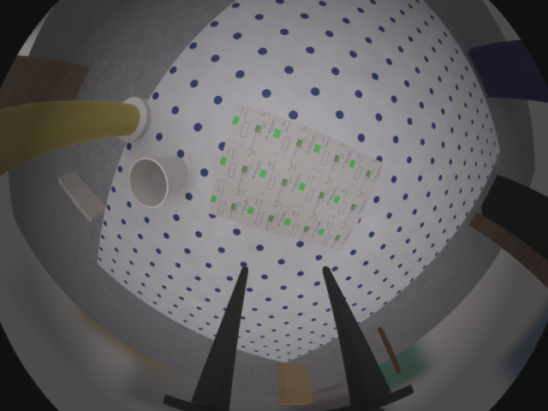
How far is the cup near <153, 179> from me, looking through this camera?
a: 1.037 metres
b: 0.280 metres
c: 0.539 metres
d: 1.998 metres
b

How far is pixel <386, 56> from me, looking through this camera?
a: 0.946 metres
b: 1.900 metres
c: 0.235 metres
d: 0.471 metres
c

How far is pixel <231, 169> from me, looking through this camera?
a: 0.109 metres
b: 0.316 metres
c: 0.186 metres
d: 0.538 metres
b

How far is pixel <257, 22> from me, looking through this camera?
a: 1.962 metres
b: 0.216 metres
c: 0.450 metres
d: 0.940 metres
b

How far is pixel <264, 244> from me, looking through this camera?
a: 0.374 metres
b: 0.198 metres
a

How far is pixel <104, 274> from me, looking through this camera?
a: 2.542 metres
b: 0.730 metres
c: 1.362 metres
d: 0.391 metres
c

